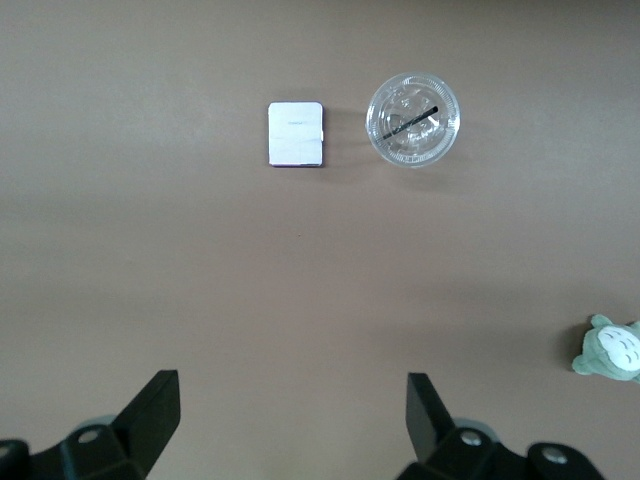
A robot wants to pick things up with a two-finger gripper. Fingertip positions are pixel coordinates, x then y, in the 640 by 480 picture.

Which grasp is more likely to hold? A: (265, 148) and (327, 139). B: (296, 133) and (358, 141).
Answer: A

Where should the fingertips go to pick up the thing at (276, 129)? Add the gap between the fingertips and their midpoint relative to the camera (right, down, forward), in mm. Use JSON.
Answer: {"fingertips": [[265, 134], [328, 134]], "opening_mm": 90, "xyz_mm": [-37, -152, 550]}

